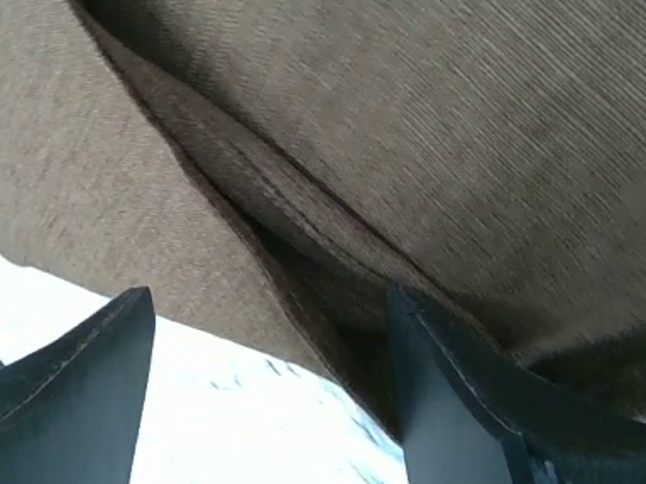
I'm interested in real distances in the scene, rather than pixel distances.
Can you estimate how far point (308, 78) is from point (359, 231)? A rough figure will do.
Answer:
3 cm
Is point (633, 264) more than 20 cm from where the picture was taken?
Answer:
no
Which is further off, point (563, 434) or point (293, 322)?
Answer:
point (293, 322)
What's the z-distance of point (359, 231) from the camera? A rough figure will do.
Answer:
14 cm
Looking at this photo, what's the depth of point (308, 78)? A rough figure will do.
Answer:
14 cm
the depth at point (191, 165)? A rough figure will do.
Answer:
16 cm
